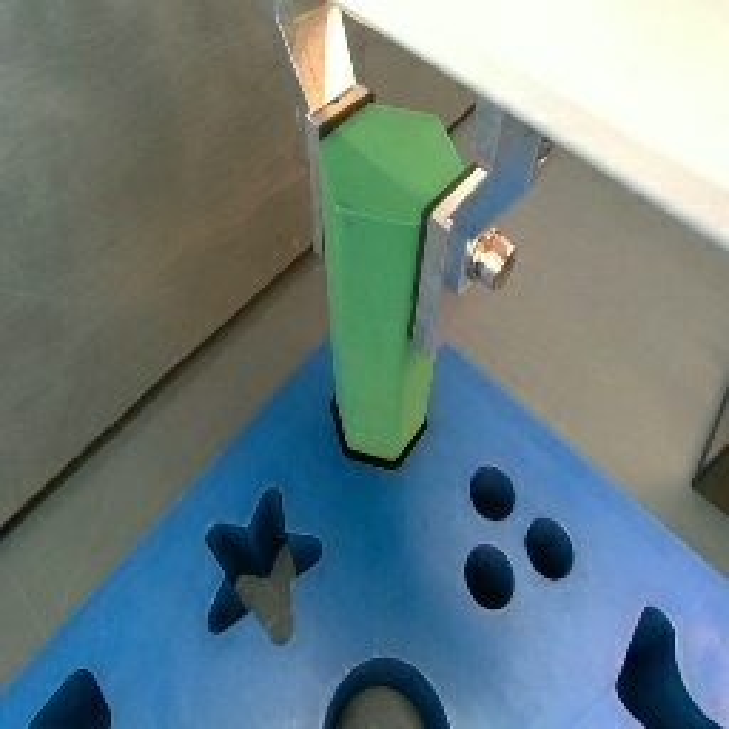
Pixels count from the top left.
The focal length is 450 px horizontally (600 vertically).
Point (49, 588) is at a depth of two hundred twelve millimetres.
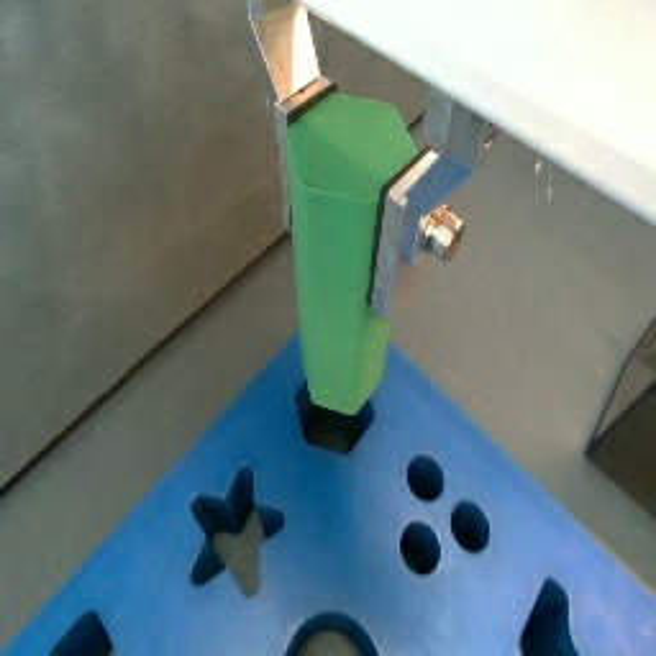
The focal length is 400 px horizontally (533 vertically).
Point (242, 554) is at a depth of two hundred twenty-two millimetres.
